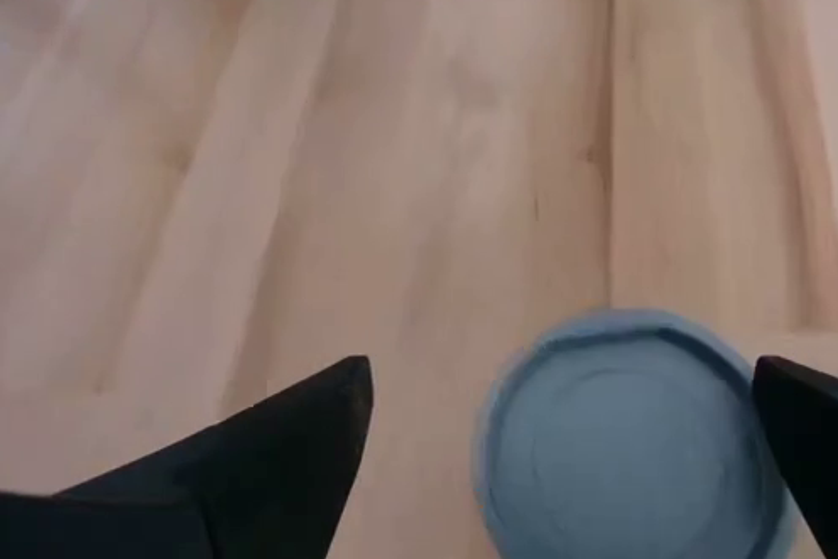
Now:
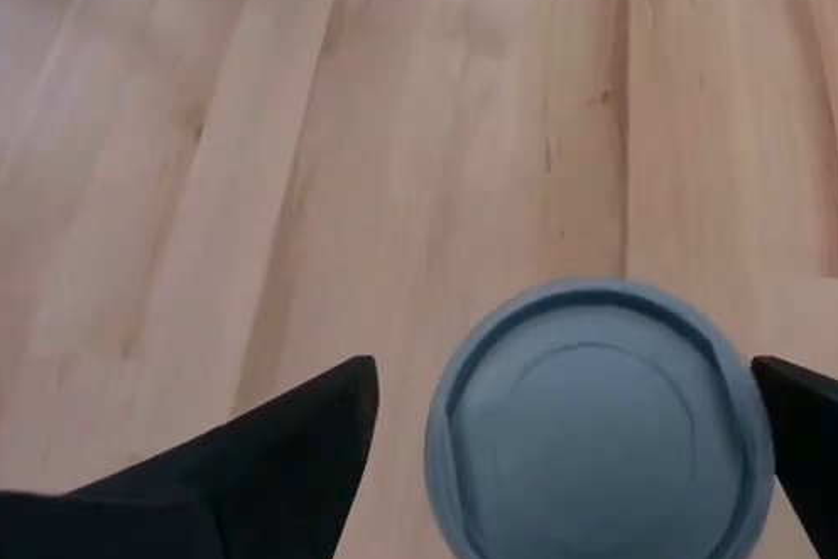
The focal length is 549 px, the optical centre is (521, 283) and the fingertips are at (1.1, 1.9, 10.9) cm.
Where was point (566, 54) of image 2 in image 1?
[554, 113]
